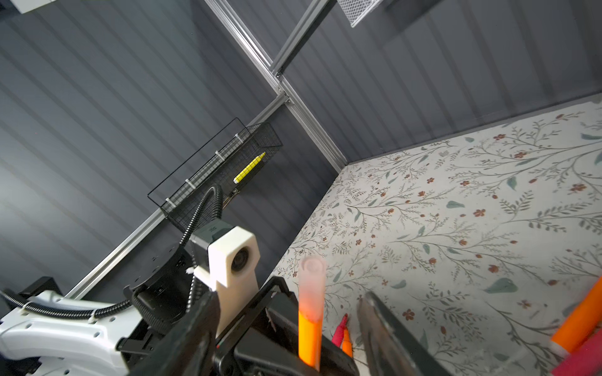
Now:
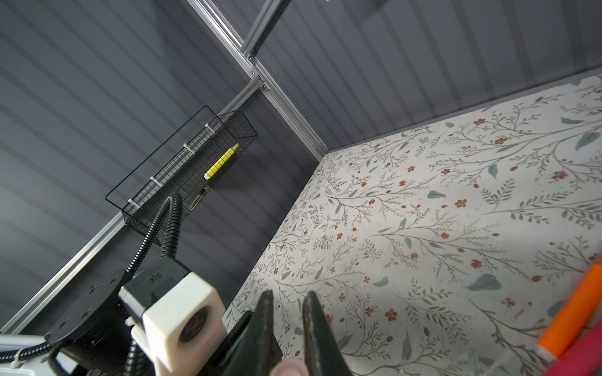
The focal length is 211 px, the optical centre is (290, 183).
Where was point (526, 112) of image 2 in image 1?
[546, 128]
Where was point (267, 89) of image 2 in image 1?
[291, 104]
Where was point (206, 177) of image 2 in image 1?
[235, 181]
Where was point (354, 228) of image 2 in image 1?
[372, 235]
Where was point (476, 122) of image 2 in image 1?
[496, 137]
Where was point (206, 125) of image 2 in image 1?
[236, 135]
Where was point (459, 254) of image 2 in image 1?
[477, 260]
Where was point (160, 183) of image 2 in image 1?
[193, 186]
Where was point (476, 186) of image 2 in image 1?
[495, 197]
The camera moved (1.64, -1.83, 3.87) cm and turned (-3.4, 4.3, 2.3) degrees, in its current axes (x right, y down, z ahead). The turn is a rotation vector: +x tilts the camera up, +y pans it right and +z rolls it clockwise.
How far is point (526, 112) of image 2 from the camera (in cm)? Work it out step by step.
Match in image 1: (546, 128)
Lens distortion: small
Without the rotation = (546, 128) rotated by (3.4, -4.3, -2.3) degrees = (512, 110)
Shift in x = 512 - 526 = -14 px
Pixels from centre = 512 - 290 = 222 px
Depth = (focal length * move right - pixels from centre * move ahead) / shift = (211 * 1.64 - 222 * 3.87) / (-14) = (346.04 - 859.14) / (-14) = -513.1 / (-14) = 36.6 cm
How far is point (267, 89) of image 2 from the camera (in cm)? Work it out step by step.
Match in image 1: (291, 104)
Lens distortion: small
Without the rotation = (291, 104) rotated by (3.4, -4.3, -2.3) degrees = (271, 89)
Shift in x = 271 - 267 = 4 px, too small to triangulate
Depth by eye ~ 79.8 cm
